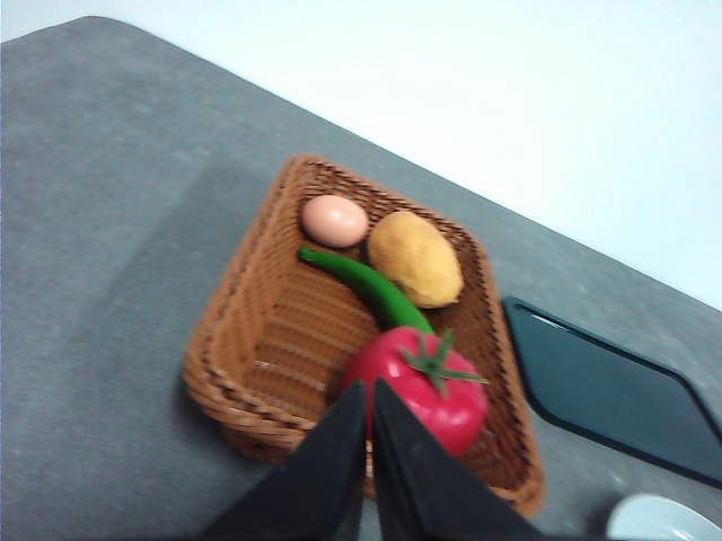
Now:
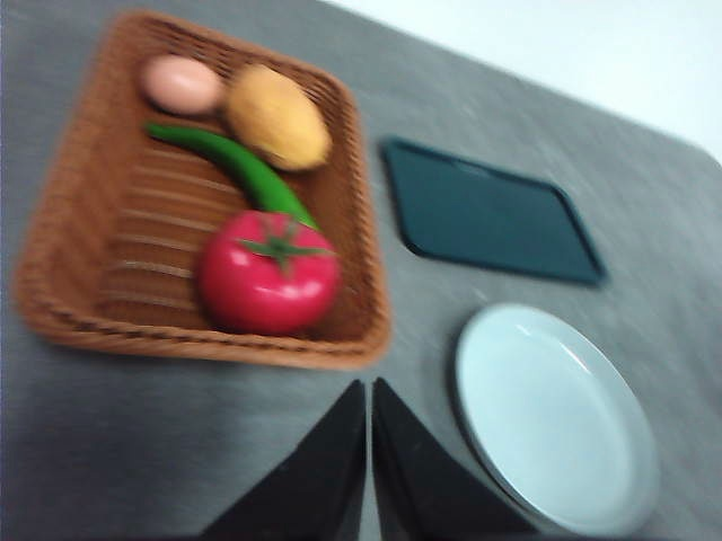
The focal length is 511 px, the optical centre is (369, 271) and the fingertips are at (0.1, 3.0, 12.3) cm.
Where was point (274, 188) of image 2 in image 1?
[413, 317]
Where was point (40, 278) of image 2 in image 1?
[214, 352]
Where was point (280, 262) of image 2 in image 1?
[433, 380]
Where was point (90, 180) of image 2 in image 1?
[257, 282]
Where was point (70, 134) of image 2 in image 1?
[249, 238]
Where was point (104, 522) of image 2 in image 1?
out of view
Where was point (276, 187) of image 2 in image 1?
[415, 316]
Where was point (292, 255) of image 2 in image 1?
[444, 376]
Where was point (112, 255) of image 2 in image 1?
[257, 356]
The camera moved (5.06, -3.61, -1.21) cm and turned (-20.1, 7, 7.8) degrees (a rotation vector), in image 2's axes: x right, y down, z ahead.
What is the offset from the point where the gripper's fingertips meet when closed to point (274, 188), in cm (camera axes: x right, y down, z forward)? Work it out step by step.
Match in image 1: (413, 317)
Lens distortion: small
Without the rotation = (413, 317) rotated by (20.1, -7, -7.8) degrees = (344, 133)
Disparity in x = 344 - 274 = 70 px
Pixels from centre = 344 - 369 = -25 px
Depth = (focal length * move right - pixels from centre * move ahead) / disparity = (511 * 5.06 - (-25) * (-1.21)) / 70 = (2585.66 - 30.25) / 70 = 2555.41 / 70 = 36.5 cm
Right of the camera = (x - centre x) * depth / focal length = (274 - 369) * 36.5 / 511 = -6.8 cm
Down from the camera = (y - centre y) * depth / focal length = (188 - 271) * 36.5 / 511 = -5.9 cm
From the fingertips = (right, down, depth) - fingertips = (-6.8, -5.9, 36.5) - (0.1, 3.0, 12.3) = (-6.9, -8.9, 24.2) cm
Between the fingers? no
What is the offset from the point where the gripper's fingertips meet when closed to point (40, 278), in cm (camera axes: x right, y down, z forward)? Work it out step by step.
Match in image 1: (214, 352)
Lens distortion: small
Without the rotation = (214, 352) rotated by (20.1, -7, -7.8) degrees = (143, 197)
Disparity in x = 143 - 40 = 103 px
Pixels from centre = 143 - 369 = -226 px
Depth = (focal length * move right - pixels from centre * move ahead) / disparity = (511 * 5.06 - (-226) * (-1.21)) / 103 = (2585.66 - 273.46) / 103 = 2312.2 / 103 = 22.4 cm
Right of the camera = (x - centre x) * depth / focal length = (40 - 369) * 22.4 / 511 = -14.4 cm
Down from the camera = (y - centre y) * depth / focal length = (278 - 271) * 22.4 / 511 = 0.3 cm
From the fingertips = (right, down, depth) - fingertips = (-14.4, 0.3, 22.4) - (0.1, 3.0, 12.3) = (-14.5, -2.7, 10.1) cm
Between the fingers? no
